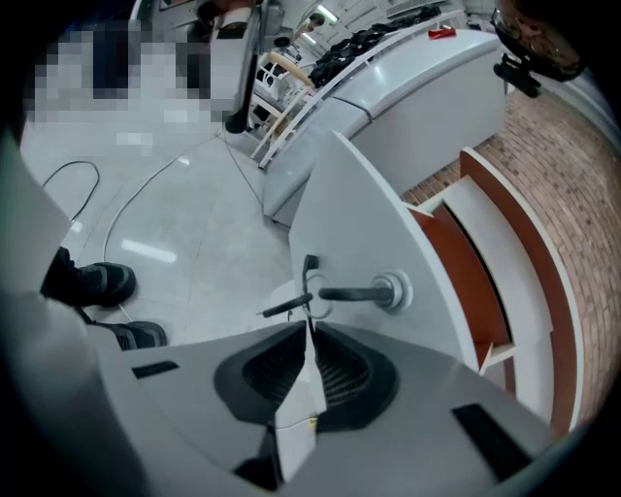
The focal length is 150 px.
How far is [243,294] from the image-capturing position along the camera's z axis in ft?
1.74

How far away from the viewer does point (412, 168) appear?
0.62 metres

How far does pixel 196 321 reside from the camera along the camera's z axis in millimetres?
367

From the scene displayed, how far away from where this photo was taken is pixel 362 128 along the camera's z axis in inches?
17.51

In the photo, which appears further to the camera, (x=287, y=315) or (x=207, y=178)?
(x=207, y=178)

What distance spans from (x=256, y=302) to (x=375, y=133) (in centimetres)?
82.9

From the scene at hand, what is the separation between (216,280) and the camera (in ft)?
1.58

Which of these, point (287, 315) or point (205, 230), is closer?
point (287, 315)

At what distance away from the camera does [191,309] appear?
14.73 inches

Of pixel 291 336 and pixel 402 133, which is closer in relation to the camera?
pixel 291 336

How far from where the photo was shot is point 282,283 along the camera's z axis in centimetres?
69.2

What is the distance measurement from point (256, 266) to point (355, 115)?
29.15 inches

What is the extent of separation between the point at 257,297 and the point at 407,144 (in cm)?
93.4

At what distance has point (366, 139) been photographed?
48.3 cm

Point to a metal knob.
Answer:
[358,292]

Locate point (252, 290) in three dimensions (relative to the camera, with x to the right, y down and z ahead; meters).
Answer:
(-0.246, 0.170, 0.567)

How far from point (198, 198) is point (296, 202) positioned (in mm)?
479

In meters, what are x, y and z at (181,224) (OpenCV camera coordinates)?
(-0.517, -0.099, 0.461)
